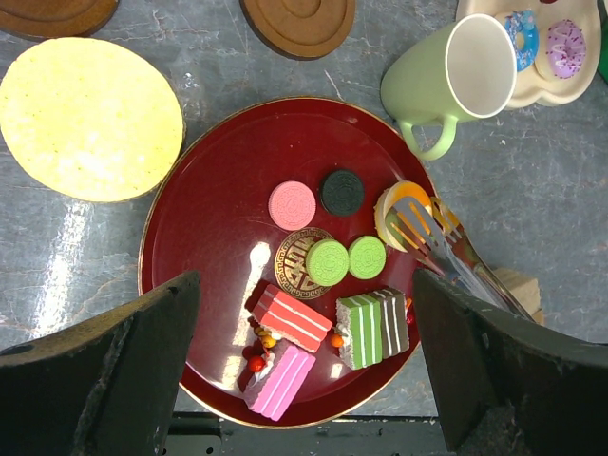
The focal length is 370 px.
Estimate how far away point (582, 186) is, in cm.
54.0
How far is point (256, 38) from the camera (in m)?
0.321
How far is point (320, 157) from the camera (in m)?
0.354
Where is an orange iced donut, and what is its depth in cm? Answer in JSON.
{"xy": [398, 199], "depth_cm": 35.4}
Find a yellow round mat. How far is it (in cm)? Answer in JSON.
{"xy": [90, 118], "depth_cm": 24.0}
